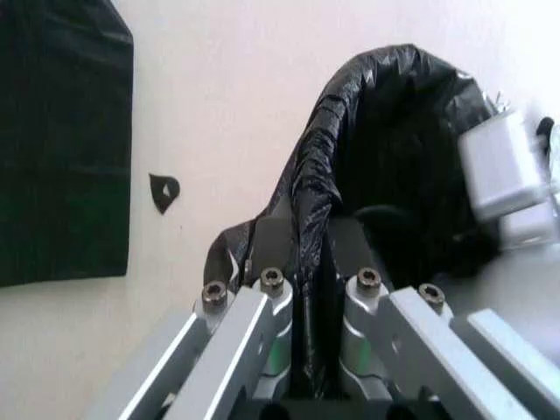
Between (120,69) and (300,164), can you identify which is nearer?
(300,164)

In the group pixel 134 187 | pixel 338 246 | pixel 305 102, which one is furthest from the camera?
pixel 305 102

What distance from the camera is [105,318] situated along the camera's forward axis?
1.396ft

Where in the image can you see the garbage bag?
[384,157]

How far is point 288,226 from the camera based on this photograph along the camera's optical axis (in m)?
0.11

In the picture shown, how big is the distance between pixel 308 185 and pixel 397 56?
0.258ft

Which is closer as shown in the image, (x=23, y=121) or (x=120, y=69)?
(x=23, y=121)

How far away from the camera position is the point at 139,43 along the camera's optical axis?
1.194 ft

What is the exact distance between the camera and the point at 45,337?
38.2 centimetres

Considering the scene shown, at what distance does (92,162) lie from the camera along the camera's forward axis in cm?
34.4

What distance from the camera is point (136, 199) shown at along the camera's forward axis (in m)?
0.41

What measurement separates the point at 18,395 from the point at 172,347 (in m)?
0.48

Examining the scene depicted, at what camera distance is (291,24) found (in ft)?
1.64

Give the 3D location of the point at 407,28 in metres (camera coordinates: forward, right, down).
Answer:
(0.702, 0.321, -0.346)

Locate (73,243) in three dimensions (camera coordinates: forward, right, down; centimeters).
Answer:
(35.4, -25.8, 2.8)

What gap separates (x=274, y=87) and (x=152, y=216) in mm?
265

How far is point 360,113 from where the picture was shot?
146 millimetres

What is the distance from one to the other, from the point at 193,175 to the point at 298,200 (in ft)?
1.23
